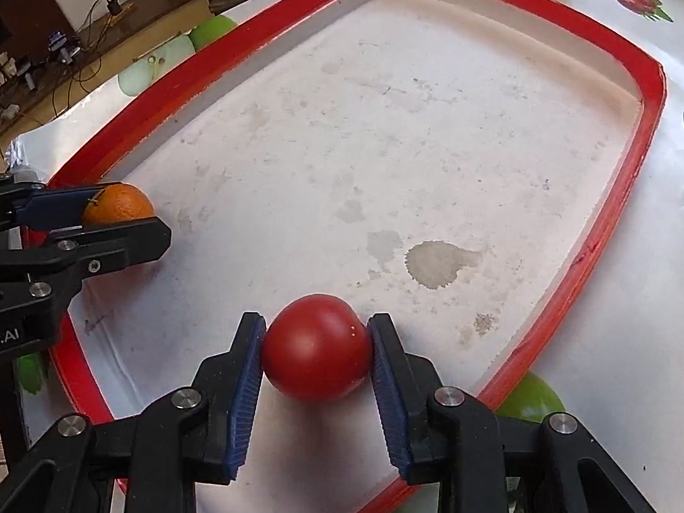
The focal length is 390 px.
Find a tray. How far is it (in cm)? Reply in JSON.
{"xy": [420, 140], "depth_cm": 16.9}
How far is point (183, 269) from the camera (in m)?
0.160
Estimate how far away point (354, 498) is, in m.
0.103
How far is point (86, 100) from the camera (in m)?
0.230
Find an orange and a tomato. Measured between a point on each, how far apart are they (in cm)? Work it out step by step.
Orange: pixel (118, 203), depth ≈ 15.1 cm
Tomato: pixel (318, 349), depth ≈ 10.2 cm
Difference in the image plane ≈ 9.4 cm
Depth difference = 15.1 − 10.2 = 4.9 cm
Straight-line distance = √(difference in the image plane² + depth difference²) = √(9.4² + 4.9²) = 10.6 cm
